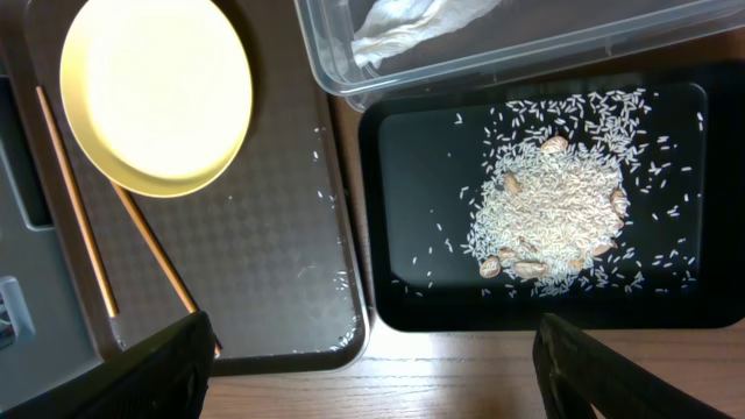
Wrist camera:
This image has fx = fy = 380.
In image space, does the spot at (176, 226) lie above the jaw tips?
Yes.
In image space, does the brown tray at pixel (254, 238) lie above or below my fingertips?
The brown tray at pixel (254, 238) appears above the fingertips in the camera image.
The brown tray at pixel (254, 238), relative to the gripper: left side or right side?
Left, that's it.
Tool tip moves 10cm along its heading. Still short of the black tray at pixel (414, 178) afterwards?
Yes
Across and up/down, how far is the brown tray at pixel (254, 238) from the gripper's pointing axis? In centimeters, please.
To center the brown tray at pixel (254, 238) on the tool axis, the gripper moves 11cm left and 10cm down.
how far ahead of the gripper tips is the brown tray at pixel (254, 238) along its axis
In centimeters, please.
24cm forward.
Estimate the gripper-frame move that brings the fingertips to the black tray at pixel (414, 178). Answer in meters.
The gripper should go 0.04m right, 0.04m down and 0.23m forward.
